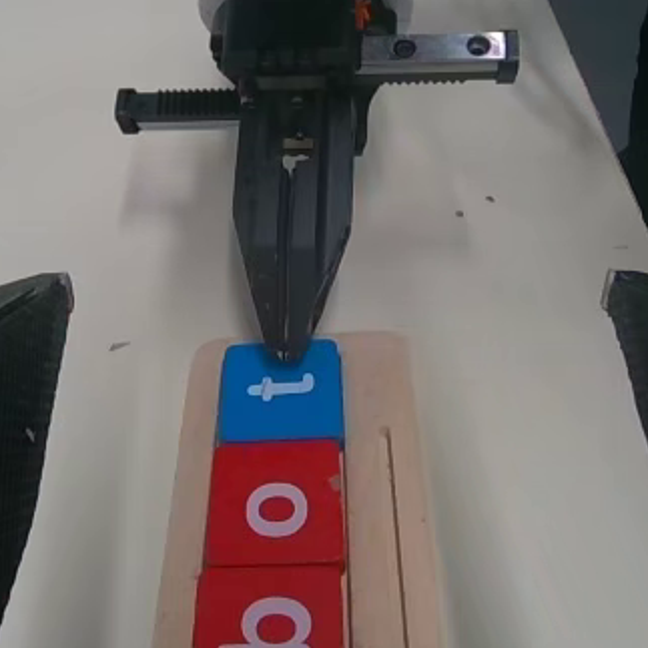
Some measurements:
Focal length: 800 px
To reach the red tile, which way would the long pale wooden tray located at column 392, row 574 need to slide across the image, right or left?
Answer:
Left.
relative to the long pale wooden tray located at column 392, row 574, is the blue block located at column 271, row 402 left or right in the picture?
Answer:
Left.
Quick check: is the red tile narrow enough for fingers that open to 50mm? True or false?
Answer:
True.
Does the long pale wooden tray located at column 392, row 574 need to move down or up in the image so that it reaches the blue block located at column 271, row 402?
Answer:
Up.
